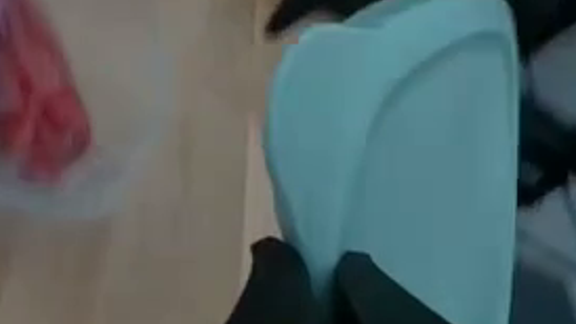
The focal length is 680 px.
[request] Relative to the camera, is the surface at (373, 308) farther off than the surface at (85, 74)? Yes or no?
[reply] no
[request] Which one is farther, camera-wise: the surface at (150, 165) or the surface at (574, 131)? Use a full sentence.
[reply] Comparing the surface at (574, 131) and the surface at (150, 165), the more distant object is the surface at (574, 131).
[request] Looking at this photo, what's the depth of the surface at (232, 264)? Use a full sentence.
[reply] The surface at (232, 264) is at a depth of 39.8 cm.
